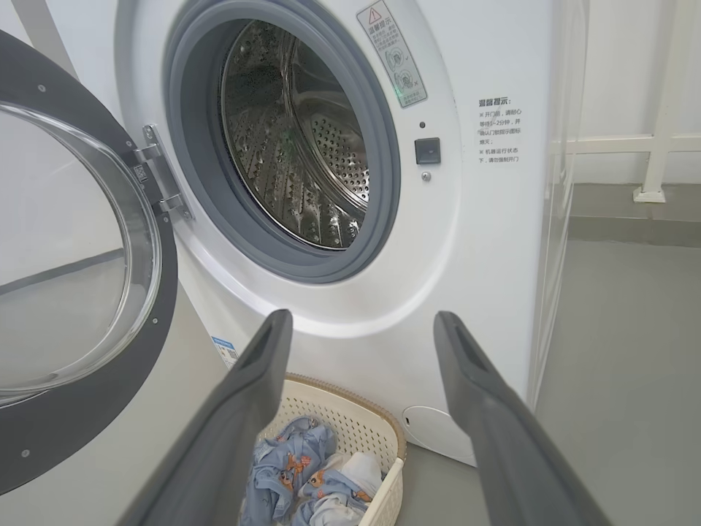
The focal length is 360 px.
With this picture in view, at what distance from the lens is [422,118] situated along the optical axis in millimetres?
315

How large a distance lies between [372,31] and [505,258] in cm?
21.8

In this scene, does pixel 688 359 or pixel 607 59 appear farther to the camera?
pixel 607 59

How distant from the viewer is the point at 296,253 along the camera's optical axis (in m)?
0.541

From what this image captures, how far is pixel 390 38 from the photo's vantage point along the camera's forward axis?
29.8 cm

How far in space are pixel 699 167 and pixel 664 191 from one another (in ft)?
0.406

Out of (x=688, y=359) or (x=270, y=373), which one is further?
(x=688, y=359)

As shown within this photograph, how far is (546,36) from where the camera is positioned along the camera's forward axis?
0.233m

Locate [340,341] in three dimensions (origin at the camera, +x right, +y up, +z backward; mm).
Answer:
(-15, -111, -499)

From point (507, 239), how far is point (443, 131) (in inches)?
4.15

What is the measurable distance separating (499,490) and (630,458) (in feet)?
2.005

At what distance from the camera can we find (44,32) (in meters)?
0.498

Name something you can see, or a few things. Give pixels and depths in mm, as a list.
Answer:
- white railing (652, 146): 942 mm
- basket (353, 409): 517 mm
- clothes (290, 467): 504 mm

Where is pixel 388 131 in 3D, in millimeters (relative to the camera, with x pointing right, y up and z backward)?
(34, 119, -336)

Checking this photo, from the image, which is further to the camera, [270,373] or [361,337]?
[361,337]

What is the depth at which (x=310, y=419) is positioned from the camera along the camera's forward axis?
56.5 cm

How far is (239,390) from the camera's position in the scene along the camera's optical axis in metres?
0.077

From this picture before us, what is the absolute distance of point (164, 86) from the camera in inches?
18.16
